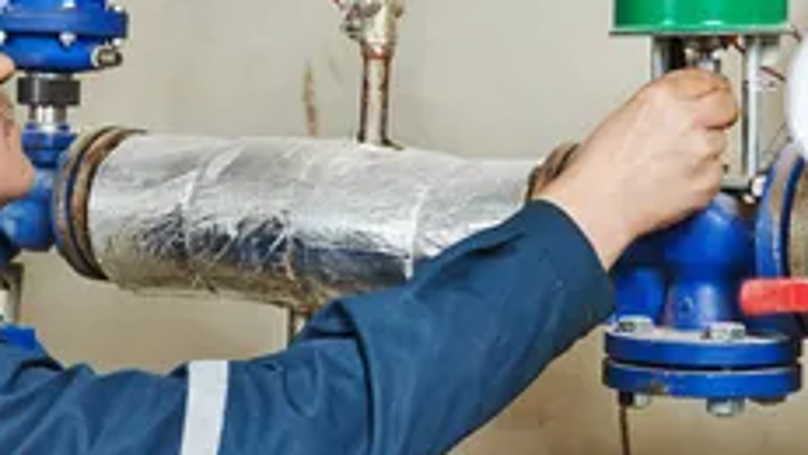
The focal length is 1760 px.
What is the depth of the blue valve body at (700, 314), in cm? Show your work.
Edge pixels: (730, 193), (729, 410)
Actual size ≈ 14.3 cm
Size in the image = sqrt((730 - 729)^2 + (410 - 193)^2) = 217 px
Distance from the camera = focal length * actual size / size in the image = 1760 * 14.3 / 217 = 116.0 cm
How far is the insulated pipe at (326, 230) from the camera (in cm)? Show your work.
Edge pixels: (54, 191), (516, 212)
Actual size ≈ 36.9 cm
Size in the image = sqrt((516 - 54)^2 + (212 - 191)^2) = 462 px
Distance from the camera = focal length * actual size / size in the image = 1760 * 36.9 / 462 = 140.6 cm
